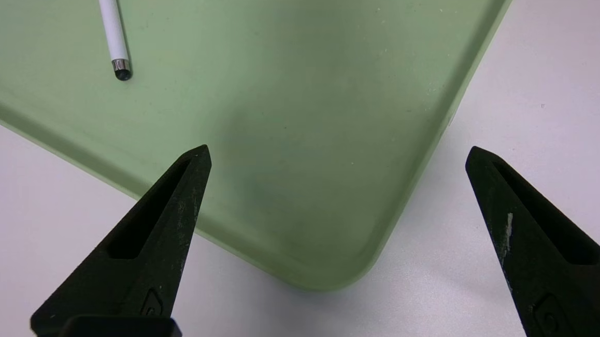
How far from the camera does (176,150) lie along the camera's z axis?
194mm

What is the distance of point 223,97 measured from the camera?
0.19 metres

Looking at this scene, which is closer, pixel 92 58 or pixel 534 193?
pixel 534 193

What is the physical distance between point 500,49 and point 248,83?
0.440 ft

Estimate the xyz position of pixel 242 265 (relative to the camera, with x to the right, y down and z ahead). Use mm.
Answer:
(-32, 55, 190)

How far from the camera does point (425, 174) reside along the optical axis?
17.5cm

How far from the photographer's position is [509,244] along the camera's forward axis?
89 millimetres

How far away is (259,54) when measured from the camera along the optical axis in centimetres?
18.7

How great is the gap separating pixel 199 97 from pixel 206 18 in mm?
45

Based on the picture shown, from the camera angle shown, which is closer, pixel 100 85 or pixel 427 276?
pixel 427 276

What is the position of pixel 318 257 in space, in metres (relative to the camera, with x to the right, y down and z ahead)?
(0.010, 0.048, 0.182)

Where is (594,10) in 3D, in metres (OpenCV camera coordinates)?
(0.148, -0.079, 0.164)

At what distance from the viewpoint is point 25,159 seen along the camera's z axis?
0.691 ft

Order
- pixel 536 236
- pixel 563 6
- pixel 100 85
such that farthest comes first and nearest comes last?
pixel 100 85 → pixel 563 6 → pixel 536 236

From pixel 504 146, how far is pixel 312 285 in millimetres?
124

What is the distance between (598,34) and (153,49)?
0.775ft

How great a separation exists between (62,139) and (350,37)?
0.588 ft

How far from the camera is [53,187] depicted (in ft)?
0.68

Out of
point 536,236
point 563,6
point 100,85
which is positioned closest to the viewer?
point 536,236

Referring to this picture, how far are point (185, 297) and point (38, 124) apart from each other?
138 millimetres

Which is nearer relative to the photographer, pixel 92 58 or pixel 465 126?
pixel 465 126

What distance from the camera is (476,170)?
4.31 inches

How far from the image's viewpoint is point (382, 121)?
0.581 feet
